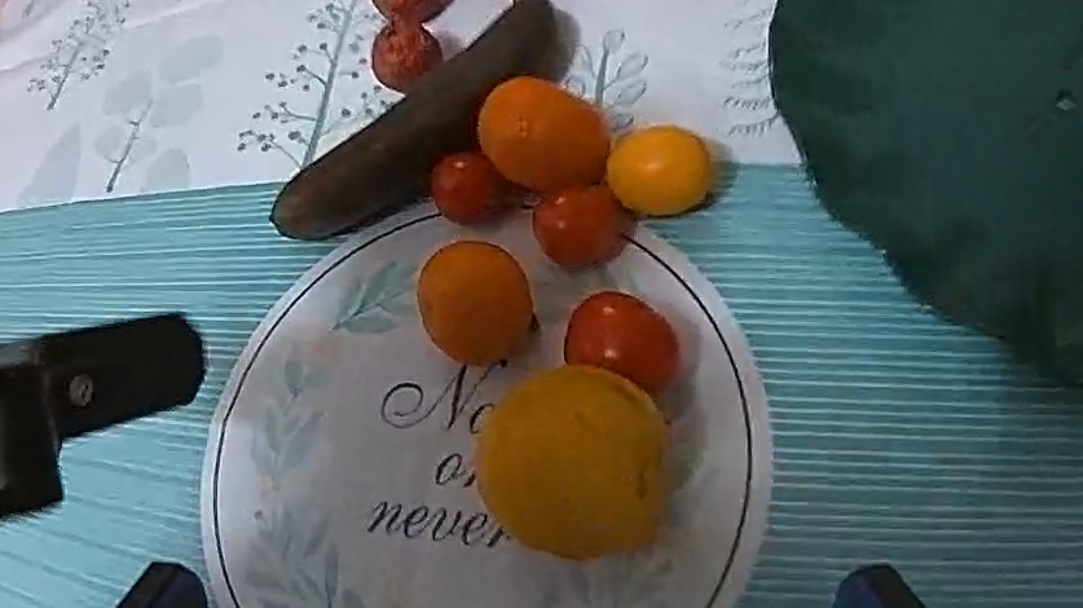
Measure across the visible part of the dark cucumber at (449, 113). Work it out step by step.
True span ~ 13.3 cm
Edge pixels: (295, 238), (556, 28)
Span in the image = sqrt((556 - 295)**2 + (238 - 28)**2) = 335 px
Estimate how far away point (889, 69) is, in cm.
26.6
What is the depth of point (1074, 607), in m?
0.18
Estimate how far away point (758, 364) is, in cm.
24.4
